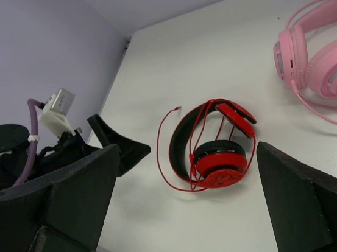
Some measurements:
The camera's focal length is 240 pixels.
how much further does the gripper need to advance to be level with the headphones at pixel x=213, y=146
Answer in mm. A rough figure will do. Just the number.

133

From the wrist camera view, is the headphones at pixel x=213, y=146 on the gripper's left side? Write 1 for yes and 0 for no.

0

